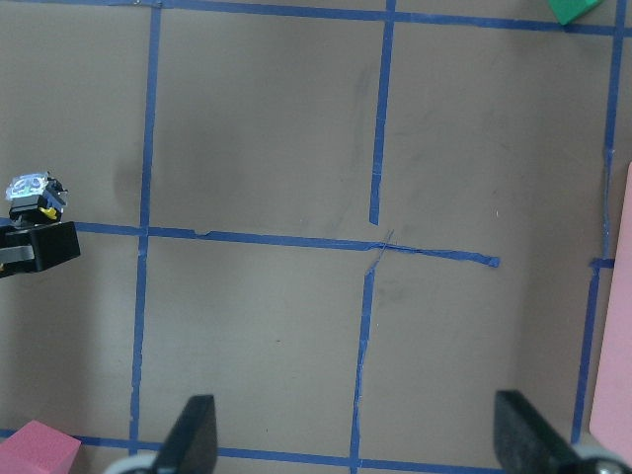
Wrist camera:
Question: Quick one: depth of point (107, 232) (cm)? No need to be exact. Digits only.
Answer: 49

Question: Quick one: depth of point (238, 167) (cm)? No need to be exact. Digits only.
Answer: 49

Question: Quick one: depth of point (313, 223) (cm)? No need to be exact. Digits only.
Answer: 49

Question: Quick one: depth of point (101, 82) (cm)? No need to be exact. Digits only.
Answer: 49

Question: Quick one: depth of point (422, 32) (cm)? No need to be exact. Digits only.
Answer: 47

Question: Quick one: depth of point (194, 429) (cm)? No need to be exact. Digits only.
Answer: 12

